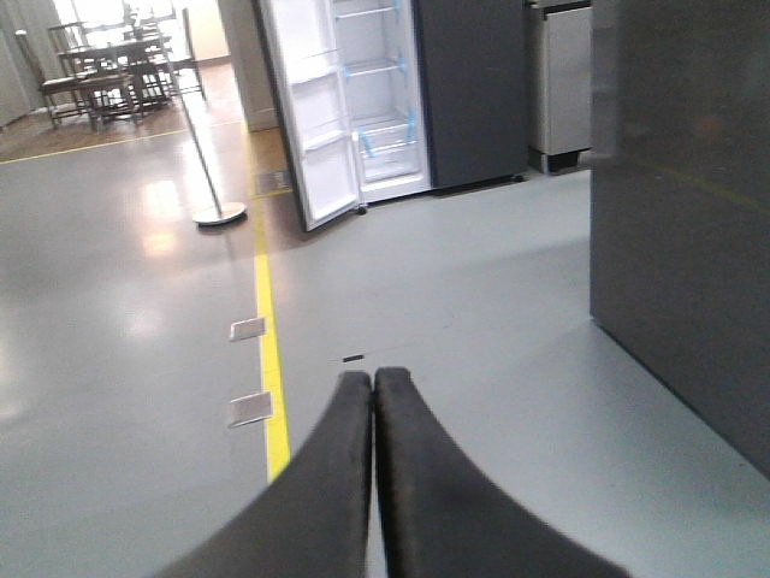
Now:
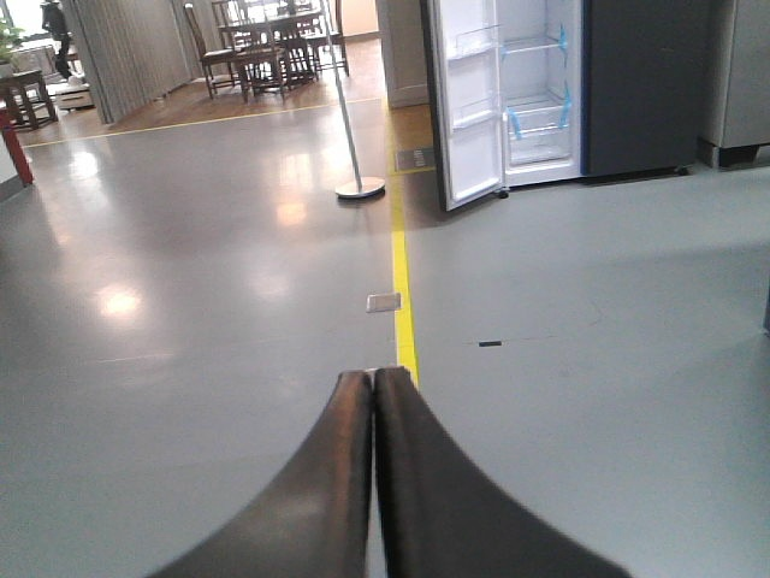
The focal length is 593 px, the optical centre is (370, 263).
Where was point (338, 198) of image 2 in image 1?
[198, 225]
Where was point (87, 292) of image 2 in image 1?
out of view
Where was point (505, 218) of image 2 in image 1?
[365, 233]
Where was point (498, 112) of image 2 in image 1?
[348, 132]
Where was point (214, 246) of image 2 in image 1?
[64, 288]
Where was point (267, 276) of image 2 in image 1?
[124, 315]
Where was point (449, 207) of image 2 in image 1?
[309, 227]
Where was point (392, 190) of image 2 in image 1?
[254, 214]
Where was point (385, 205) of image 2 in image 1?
[248, 229]
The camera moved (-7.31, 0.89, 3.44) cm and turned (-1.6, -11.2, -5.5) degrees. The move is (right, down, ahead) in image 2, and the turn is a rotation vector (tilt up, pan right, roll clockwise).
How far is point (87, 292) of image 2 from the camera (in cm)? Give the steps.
Same point in image 1: out of view, so can't triangulate
Estimated depth ≈ 250.7 cm
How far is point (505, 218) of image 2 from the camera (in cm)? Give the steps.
Same point in image 1: (365, 233)
Lens distortion: small
Without the rotation = (365, 233) rotated by (1.6, 11.2, 5.5) degrees = (486, 221)
Disparity in x = 486 - 505 = -19 px
Pixels from centre = 486 - 370 = 116 px
Depth = (focal length * move right - pixels from centre * move ahead) / disparity = (593 * (-7.31) - 116 * 3.44) / (-19) = (-4334.83 - 399.04) / (-19) = -4733.87 / (-19) = 249.2 cm
